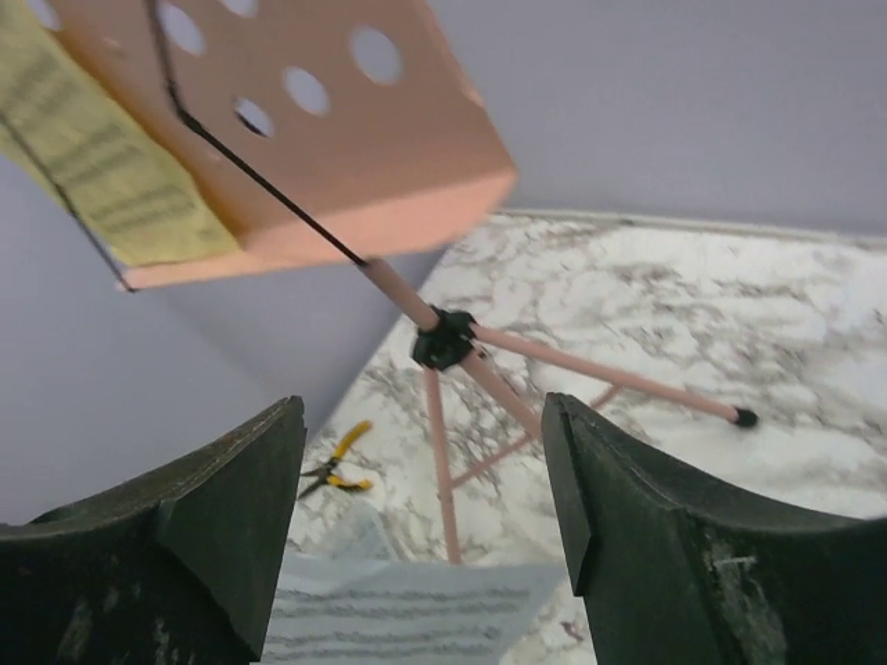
Moving rightward in the image from the yellow page at pixel [128, 187], is the gripper heading toward or away from the white page at pixel [343, 613]? Answer in JSON.
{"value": "toward"}
Working up from the photo's lower edge, would the white page at pixel [343, 613] be met later than the yellow page at pixel [128, 187]? Answer in JSON.
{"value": "no"}
Pushing the yellow page at pixel [128, 187] leftward: does that bring it nearer the image centre? Answer in JSON.
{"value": "no"}
